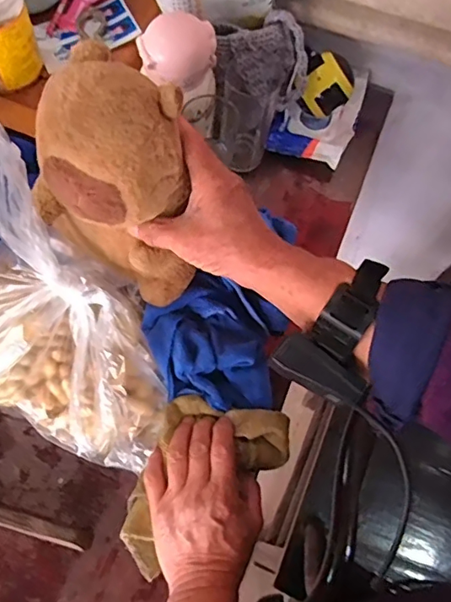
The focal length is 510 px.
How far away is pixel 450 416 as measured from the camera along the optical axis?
372 mm

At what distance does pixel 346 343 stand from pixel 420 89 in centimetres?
45.1

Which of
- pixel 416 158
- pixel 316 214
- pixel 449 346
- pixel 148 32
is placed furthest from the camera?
pixel 416 158

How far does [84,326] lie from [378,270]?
27.2 cm

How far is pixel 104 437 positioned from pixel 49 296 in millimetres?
142

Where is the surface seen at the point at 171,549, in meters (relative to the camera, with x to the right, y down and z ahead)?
(-0.049, 0.223, 0.452)

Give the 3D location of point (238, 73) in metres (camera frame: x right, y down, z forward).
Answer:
(0.012, -0.250, 0.576)

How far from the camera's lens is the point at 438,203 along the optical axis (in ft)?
2.817

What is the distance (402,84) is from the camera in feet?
2.290

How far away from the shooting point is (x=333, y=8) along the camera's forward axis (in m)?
0.618

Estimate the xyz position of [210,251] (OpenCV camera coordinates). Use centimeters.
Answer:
(-1.4, -4.0, 41.4)

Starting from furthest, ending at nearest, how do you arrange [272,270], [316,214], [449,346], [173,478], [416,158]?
[416,158], [316,214], [173,478], [272,270], [449,346]

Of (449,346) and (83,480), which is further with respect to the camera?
(83,480)

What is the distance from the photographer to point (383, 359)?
1.286 ft

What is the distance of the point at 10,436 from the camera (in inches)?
20.04

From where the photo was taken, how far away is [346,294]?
0.394 metres

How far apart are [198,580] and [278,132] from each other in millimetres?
505

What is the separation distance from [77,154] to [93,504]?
0.334 metres

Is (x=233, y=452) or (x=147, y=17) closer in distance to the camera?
(x=233, y=452)

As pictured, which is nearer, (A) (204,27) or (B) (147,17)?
(A) (204,27)

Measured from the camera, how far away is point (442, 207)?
864 millimetres

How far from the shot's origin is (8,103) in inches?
23.18

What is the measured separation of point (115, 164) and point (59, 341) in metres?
0.223
